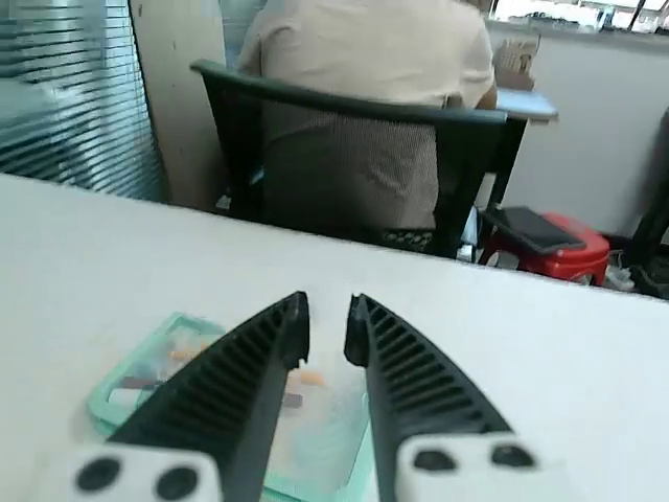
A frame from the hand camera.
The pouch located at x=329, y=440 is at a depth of 35.9 centimeters.
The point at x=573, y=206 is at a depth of 206.6 centimeters.
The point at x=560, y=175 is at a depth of 202.2 centimeters.
